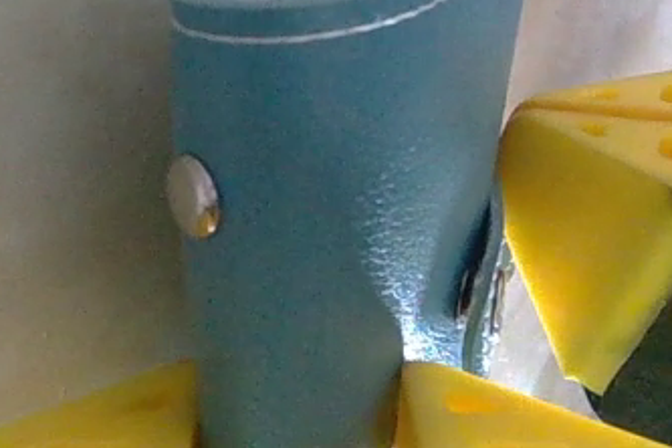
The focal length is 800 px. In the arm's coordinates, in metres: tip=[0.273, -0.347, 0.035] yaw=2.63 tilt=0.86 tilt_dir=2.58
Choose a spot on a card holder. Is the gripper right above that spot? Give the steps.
Card holder: at (331, 225)
Where the gripper would land: (198, 326)
Offset right in the picture ≈ -0.007 m (measured in the arm's xy plane; from this camera angle, the point appears right of the landing spot)
Offset up in the picture ≈ 0.034 m
Picture right, in the arm's axes = (cos(yaw), sin(yaw)) = (cos(2.63), sin(2.63)) = (-0.872, 0.490)
Picture up, in the arm's axes = (-sin(yaw), cos(yaw)) = (-0.490, -0.872)
Move = offset right × picture right + offset up × picture up = -0.007 × (-0.872, 0.490) + 0.034 × (-0.490, -0.872) = (-0.011, -0.033) m
Goal = tip + move = (0.273, -0.347) + (-0.011, -0.033) = (0.262, -0.380) m
Length of the move = √((-0.011)² + (-0.033)²) = 0.035 m
Lined up (within 0.02 m)? 0.035 ≥ 0.02, so no
